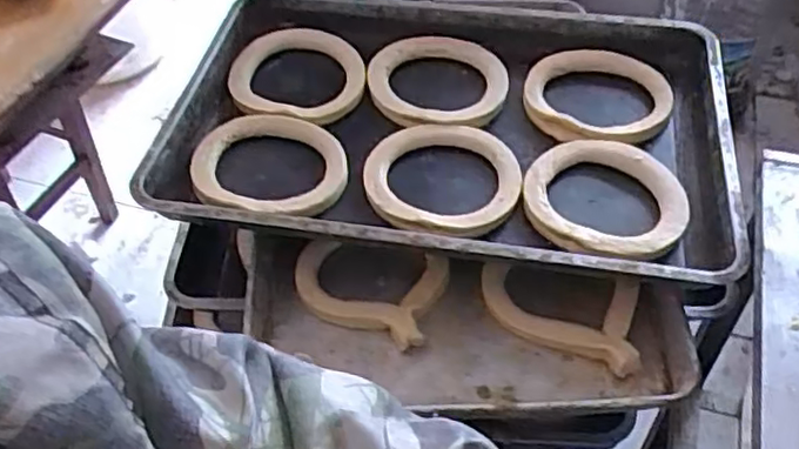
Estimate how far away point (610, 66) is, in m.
0.92
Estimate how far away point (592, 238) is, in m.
0.80
